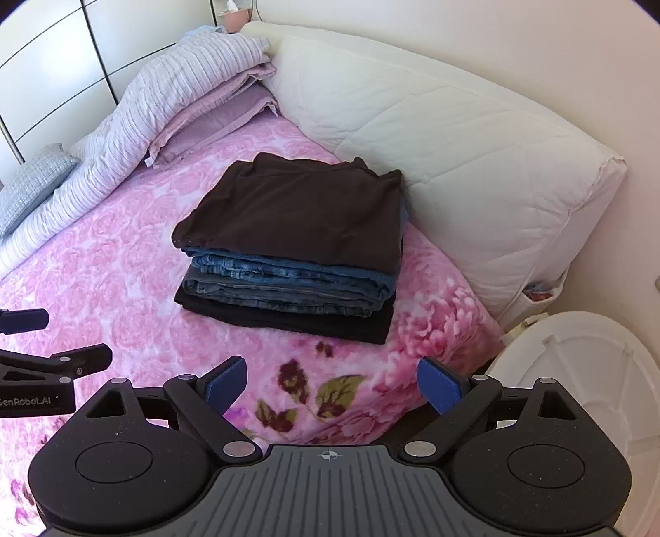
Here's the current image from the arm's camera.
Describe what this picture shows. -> A black gripper is in front of a bed with a pink floral cover, a stack of dark and denim clothes, a big white cushion against the wall and more bedding at the far end.
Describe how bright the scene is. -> The scene is brightly and evenly lit.
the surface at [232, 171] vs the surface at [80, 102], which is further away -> the surface at [80, 102]
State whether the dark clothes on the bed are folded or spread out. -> They are folded and stacked in a neat pile.
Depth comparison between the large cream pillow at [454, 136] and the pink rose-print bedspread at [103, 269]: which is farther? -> the pink rose-print bedspread
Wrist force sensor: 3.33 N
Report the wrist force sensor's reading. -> The wrist force sensor reads 3.33 N.
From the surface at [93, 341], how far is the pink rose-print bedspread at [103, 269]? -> about 20.2 cm
